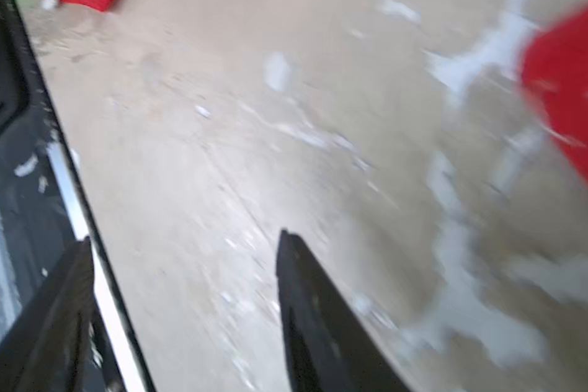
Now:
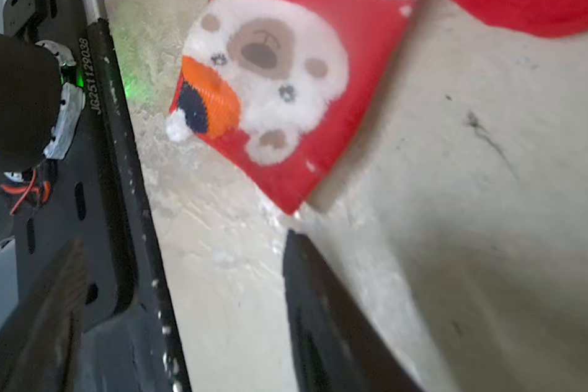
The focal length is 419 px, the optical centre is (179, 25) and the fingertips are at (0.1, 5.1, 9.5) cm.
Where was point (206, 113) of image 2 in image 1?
out of view
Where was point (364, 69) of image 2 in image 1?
out of view
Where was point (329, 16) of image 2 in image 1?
out of view
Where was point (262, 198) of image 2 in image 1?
[93, 18]
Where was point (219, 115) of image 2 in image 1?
out of view
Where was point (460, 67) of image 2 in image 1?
out of view
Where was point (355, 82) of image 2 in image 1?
out of view
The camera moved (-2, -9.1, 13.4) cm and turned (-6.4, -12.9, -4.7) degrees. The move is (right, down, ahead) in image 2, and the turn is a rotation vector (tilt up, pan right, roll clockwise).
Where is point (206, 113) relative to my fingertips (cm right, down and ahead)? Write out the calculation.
Same point in image 1: out of view, so can't triangulate
Depth ~ 15.4 cm
Right of the camera ~ 1.0 cm
Down from the camera ~ 3.0 cm
From the fingertips = (right, down, depth) - fingertips = (1.0, 3.0, 15.4) - (0.1, 5.1, 9.5) = (0.9, -2.1, 5.9) cm
Is that point where the fingertips would close? no
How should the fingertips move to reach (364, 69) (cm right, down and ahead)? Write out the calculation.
Same point in image 1: out of view, so can't triangulate
Depth ~ 12.7 cm
Right of the camera = (x - centre x) * depth / focal length = (364 - 179) * 12.7 / 419 = 5.6 cm
Down from the camera = (y - centre y) * depth / focal length = (69 - 25) * 12.7 / 419 = 1.3 cm
From the fingertips = (right, down, depth) - fingertips = (5.6, 1.3, 12.7) - (0.1, 5.1, 9.5) = (5.5, -3.8, 3.2) cm
Is that point where the fingertips would close? no
